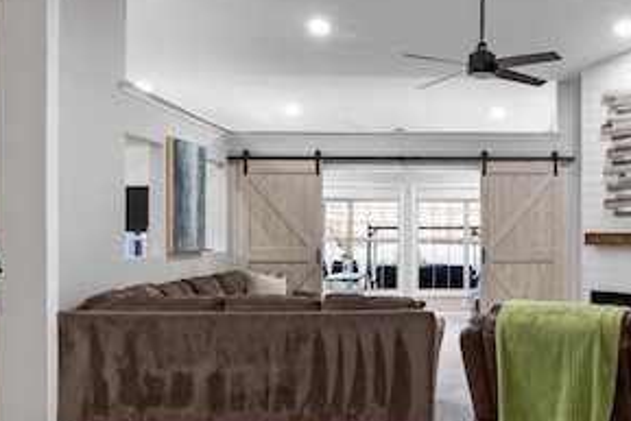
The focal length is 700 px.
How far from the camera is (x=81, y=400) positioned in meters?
4.58

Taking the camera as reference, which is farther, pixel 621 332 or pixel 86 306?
pixel 86 306

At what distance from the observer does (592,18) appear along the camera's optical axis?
18.8ft

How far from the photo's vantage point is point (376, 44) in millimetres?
6858

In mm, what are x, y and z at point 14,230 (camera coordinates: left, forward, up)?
(645, 1730, -48)

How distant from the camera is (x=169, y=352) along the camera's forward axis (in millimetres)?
4462

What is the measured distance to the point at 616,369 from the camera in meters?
2.46

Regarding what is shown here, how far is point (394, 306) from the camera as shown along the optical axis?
4324 millimetres

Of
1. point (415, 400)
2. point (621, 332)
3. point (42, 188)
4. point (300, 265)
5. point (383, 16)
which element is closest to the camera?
point (42, 188)

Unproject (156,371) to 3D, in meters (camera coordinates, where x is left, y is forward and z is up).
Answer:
(0.92, 4.49, -0.98)

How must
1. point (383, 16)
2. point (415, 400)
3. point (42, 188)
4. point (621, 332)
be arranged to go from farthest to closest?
point (383, 16) > point (415, 400) > point (621, 332) > point (42, 188)

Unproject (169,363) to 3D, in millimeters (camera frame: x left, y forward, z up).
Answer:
(841, 4467, -928)

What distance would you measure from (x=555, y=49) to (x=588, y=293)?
2.53 metres

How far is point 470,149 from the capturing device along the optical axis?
28.4ft

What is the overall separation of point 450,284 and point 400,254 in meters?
0.98

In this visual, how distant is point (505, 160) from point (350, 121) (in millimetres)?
3054

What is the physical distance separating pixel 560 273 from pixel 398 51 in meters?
3.38

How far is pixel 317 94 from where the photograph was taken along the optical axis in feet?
30.3

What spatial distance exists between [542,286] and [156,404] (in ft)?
17.4

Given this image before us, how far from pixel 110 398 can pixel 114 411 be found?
83mm

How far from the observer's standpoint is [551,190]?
26.9ft

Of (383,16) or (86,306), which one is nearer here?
(86,306)

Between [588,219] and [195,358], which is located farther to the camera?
[588,219]
